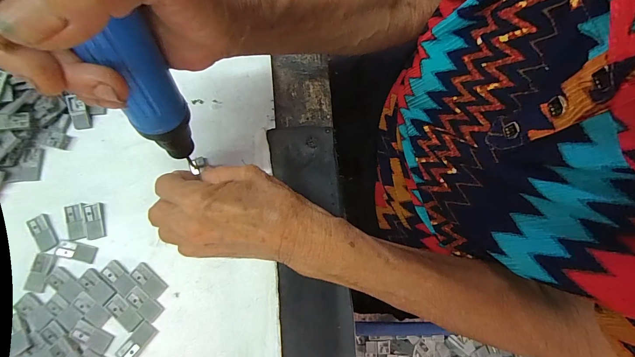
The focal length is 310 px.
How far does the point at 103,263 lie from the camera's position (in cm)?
24.2

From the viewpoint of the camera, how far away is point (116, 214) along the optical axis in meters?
0.254

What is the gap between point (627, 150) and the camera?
148 mm

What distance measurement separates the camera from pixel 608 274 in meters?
0.155

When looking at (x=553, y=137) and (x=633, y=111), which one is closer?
(x=633, y=111)

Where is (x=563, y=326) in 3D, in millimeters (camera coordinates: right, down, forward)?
(156, 93, 199)

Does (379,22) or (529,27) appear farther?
(379,22)

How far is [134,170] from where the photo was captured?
0.263 meters

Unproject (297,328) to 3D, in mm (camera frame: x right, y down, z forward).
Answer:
(-14, 107, 225)

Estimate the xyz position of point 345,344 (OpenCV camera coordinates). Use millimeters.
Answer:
(20, 118, 224)

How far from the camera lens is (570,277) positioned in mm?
170

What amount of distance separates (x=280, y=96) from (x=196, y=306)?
7.42 inches

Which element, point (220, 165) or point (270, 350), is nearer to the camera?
point (270, 350)

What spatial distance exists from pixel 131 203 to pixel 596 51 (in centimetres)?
32.0

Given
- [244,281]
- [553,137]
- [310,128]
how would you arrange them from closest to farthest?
1. [553,137]
2. [244,281]
3. [310,128]

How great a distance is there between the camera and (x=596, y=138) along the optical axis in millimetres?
164

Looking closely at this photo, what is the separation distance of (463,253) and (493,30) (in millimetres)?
173

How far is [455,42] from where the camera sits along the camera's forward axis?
0.795 feet

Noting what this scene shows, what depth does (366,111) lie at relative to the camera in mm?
386

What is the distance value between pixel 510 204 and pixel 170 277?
254 mm

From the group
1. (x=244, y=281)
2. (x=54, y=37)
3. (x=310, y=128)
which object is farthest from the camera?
(x=310, y=128)

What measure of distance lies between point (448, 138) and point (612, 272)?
12.9cm

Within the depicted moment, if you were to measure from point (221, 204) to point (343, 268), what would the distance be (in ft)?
0.292
